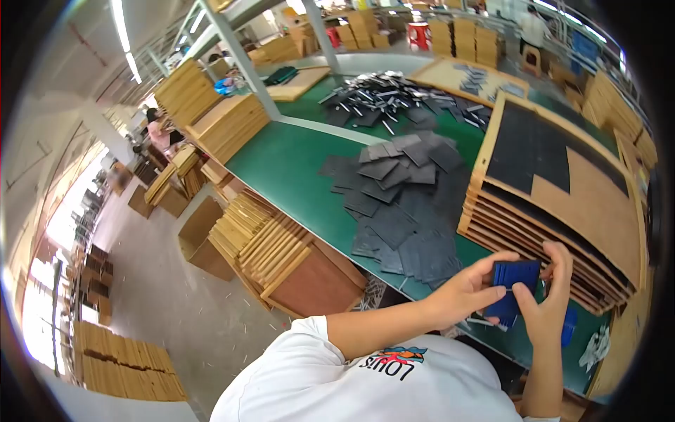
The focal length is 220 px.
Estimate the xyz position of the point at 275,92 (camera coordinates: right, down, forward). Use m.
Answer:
(-0.322, -0.689, 1.027)

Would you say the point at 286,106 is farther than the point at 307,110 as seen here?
Yes

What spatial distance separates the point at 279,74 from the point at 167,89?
0.689 m

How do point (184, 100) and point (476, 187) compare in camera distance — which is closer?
point (476, 187)

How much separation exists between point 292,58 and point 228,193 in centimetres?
185.5

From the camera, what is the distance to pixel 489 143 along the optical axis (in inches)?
10.31

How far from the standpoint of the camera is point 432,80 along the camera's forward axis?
65.7 cm

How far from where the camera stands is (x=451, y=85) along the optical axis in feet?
2.042

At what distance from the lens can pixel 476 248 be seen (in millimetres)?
361

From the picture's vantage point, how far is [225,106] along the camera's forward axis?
81.1 cm

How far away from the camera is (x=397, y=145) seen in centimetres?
54.0

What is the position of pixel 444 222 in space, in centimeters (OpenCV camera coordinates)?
(22.9, 1.2, 40.7)

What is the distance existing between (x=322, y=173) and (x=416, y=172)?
0.838ft

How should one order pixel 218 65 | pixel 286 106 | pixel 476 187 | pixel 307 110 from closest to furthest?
pixel 476 187 → pixel 307 110 → pixel 286 106 → pixel 218 65

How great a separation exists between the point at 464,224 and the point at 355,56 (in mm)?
1213

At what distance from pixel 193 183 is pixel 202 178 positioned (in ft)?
0.428

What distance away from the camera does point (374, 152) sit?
54.4cm

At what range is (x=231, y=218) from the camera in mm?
982

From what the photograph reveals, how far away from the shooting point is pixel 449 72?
67.2 cm

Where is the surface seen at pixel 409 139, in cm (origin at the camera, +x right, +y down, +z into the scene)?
(21.0, -21.3, 54.8)

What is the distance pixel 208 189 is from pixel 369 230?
82.74 inches

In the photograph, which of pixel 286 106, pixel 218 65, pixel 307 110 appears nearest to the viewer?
pixel 307 110
